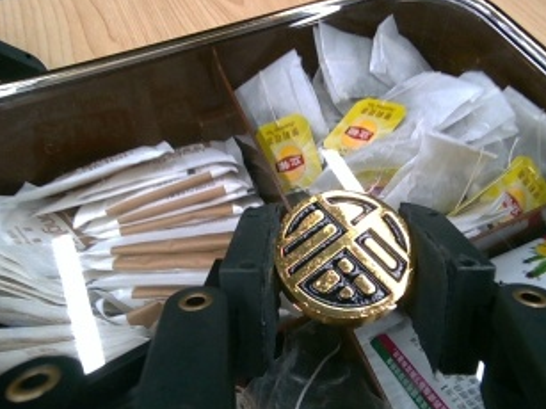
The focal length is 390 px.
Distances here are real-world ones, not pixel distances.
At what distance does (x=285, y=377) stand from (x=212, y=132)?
0.14m

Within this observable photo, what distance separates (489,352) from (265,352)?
0.138 ft

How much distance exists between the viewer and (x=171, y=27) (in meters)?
0.28

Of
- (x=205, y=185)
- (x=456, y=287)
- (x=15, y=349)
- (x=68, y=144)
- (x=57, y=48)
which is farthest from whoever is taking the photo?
(x=57, y=48)

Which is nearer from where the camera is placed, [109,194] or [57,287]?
[57,287]

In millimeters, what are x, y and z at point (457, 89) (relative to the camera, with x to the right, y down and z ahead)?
(78, -48, 156)

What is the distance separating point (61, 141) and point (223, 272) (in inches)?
5.71

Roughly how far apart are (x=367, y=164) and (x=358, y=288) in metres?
0.07

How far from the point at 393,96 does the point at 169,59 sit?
100 millimetres

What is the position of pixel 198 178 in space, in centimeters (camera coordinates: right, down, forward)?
(-3.0, -1.1, 16.3)

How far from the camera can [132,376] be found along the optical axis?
66 mm

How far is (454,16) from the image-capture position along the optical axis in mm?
183

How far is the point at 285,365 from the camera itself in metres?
0.11

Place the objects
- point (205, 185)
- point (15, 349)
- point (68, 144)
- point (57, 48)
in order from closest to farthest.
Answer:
1. point (15, 349)
2. point (205, 185)
3. point (68, 144)
4. point (57, 48)

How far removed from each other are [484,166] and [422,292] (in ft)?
0.30

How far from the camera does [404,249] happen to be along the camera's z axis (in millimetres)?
87

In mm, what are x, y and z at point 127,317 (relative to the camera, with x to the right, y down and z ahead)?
(-44, 34, 121)

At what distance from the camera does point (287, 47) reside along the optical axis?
18.4 centimetres

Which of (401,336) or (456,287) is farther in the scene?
(401,336)

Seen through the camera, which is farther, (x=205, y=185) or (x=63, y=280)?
(x=205, y=185)

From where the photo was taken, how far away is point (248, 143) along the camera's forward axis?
0.18 m

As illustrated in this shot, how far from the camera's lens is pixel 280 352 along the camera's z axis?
0.11 metres

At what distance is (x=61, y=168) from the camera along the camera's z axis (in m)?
0.19
